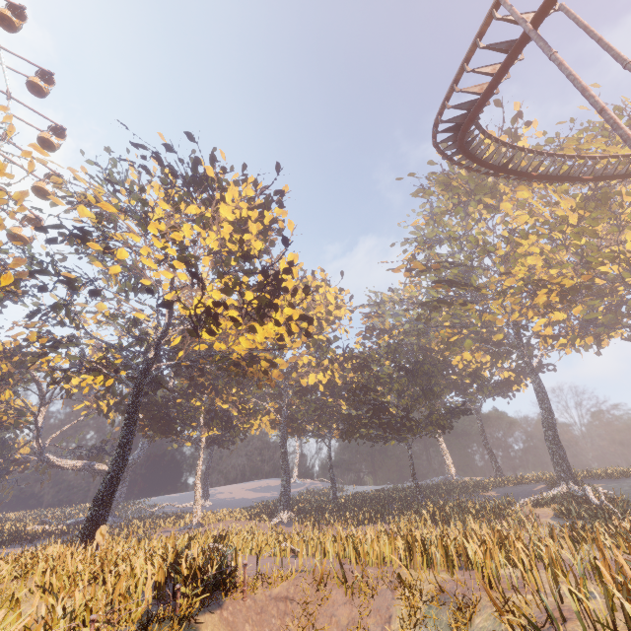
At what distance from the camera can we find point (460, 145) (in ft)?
53.6

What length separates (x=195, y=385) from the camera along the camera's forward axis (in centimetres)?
3838

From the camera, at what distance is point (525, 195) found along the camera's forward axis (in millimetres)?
29391

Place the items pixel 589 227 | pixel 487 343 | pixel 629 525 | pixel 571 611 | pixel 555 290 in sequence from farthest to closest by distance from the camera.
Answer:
pixel 487 343 > pixel 555 290 > pixel 589 227 > pixel 629 525 > pixel 571 611

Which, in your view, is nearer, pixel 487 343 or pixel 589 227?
pixel 589 227

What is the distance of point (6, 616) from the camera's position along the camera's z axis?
31.3 ft

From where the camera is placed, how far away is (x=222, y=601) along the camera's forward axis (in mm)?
9594

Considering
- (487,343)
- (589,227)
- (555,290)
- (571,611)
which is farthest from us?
(487,343)

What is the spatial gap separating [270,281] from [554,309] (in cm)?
2664

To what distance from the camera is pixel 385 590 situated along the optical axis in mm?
10148

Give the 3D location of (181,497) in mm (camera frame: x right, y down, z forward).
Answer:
(-32843, 44720, 77562)

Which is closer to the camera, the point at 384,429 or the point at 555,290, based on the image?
the point at 555,290

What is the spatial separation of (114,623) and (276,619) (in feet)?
14.6

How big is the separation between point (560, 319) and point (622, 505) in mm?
14851

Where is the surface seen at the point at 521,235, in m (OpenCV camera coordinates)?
(19.30, -7.55, 29.62)

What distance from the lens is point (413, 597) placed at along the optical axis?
31.5 feet

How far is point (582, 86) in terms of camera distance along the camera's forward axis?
7.01 m

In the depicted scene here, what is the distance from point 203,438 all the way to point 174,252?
34.1m

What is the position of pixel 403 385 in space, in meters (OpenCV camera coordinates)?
(11.97, 9.43, 42.81)

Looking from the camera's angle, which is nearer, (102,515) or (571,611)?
(571,611)

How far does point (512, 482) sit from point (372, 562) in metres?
37.4

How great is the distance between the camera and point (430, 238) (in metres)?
42.7

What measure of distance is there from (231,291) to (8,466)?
63.3 meters
